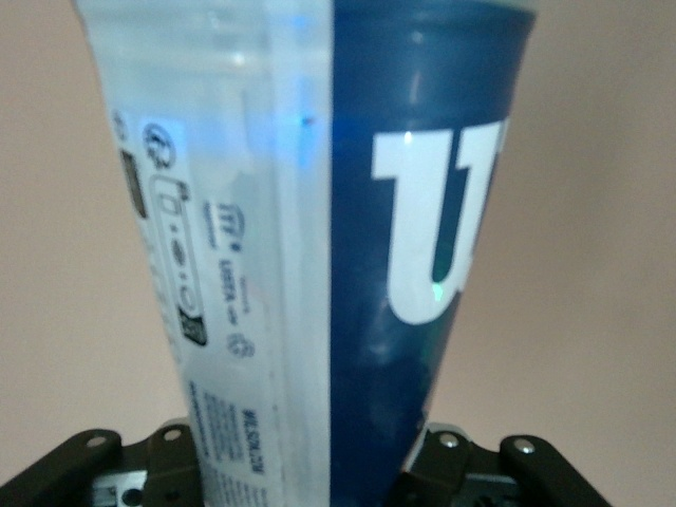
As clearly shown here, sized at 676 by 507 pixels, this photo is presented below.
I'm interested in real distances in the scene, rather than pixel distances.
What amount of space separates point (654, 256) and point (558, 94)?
4.66 inches

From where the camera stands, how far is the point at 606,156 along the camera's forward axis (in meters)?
0.24

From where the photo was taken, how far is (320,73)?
0.05 metres

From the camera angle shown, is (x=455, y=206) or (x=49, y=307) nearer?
(x=455, y=206)

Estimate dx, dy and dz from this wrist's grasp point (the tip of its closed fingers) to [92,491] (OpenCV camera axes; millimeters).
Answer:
(-51, -4, -64)

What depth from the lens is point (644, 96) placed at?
23.8cm

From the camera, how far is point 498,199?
242mm

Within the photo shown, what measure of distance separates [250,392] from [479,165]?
6.0 cm

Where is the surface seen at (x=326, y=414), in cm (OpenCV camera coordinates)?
(-0.3, 3.0, 7.8)

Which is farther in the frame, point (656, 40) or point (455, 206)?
point (656, 40)

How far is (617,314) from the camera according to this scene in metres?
0.26

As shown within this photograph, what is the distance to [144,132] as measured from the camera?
0.197 feet

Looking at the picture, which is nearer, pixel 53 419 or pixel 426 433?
pixel 426 433

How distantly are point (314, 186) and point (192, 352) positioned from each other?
42 mm

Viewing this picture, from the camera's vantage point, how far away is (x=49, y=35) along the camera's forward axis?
21.2cm

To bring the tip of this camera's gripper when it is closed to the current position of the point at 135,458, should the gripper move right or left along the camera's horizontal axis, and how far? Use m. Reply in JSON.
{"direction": "left", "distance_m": 0.043}

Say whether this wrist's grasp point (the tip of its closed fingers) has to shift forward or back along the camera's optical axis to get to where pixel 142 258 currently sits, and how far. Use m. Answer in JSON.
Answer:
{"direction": "forward", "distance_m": 0.068}

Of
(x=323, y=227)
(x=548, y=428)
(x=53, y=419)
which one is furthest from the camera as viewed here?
(x=548, y=428)

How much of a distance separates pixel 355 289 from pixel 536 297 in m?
0.22

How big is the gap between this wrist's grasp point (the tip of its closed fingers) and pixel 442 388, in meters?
0.12

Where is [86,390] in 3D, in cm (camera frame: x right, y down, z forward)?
(-15.3, 7.9, 24.3)

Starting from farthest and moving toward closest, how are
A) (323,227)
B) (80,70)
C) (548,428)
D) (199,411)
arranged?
(548,428), (80,70), (199,411), (323,227)

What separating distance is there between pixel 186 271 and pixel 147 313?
0.19 m

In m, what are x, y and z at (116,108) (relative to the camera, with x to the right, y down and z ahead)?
(-0.034, -0.022, 0.061)

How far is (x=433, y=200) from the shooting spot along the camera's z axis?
65mm

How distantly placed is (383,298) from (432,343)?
21 mm

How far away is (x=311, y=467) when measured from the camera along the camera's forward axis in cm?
8.4
